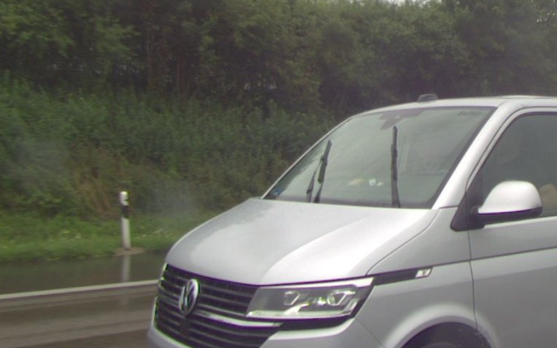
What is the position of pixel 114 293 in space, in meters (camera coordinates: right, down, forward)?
(-1.85, 1.34, 8.81)

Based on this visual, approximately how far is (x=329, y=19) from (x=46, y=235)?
1164 cm

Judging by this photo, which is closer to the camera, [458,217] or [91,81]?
[458,217]

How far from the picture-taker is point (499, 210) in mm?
3592

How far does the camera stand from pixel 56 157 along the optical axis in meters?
17.1

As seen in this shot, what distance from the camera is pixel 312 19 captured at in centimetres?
2313

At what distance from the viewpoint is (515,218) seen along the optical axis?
3.62 metres

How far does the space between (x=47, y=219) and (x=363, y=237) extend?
43.1 feet

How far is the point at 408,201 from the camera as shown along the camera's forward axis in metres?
3.94

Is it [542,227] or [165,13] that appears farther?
[165,13]

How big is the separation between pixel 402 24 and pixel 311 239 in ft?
72.8

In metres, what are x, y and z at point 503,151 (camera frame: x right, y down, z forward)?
(1.20, -0.12, 3.67)

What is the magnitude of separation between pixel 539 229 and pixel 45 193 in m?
13.7

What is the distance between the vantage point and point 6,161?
1610 centimetres

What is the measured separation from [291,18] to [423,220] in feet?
64.9

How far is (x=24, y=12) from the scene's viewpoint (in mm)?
18423

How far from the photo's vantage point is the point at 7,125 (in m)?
17.0

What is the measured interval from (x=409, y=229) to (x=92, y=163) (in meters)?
14.7

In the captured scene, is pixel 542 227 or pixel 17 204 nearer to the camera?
pixel 542 227

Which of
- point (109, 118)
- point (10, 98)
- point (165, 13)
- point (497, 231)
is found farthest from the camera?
point (165, 13)

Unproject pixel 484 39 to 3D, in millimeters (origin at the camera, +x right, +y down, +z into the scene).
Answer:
(8058, -5079, 27098)

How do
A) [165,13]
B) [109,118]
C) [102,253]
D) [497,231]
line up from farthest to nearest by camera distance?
[165,13]
[109,118]
[102,253]
[497,231]

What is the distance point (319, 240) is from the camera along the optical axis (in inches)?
161
